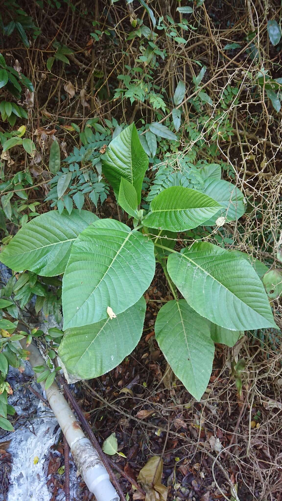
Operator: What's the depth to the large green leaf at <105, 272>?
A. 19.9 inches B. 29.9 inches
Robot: B
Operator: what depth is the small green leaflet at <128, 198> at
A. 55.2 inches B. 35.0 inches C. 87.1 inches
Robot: B
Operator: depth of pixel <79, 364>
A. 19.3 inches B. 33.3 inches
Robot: B
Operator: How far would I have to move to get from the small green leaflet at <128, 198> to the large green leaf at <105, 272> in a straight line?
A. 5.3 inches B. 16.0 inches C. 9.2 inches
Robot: C
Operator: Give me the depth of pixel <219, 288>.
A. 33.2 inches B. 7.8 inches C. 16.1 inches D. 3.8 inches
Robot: A
